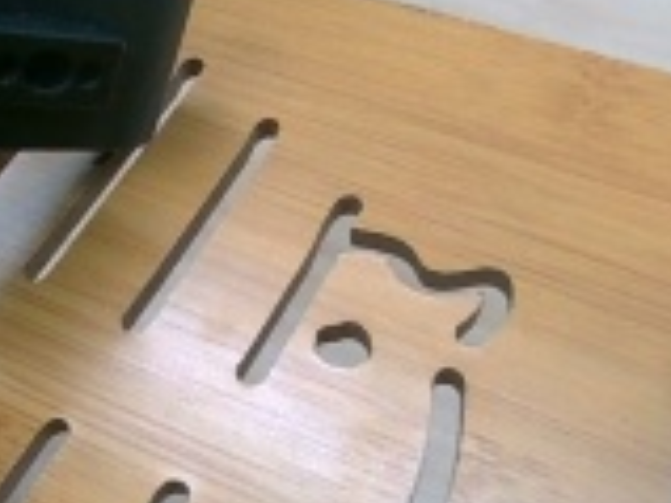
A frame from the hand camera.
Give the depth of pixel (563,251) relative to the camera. 97 millimeters
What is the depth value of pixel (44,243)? 99 millimeters
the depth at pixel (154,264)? 97 millimeters
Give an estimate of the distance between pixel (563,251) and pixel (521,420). 19 millimeters
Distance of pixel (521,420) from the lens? 88 millimeters
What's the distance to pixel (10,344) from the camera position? 92 millimeters
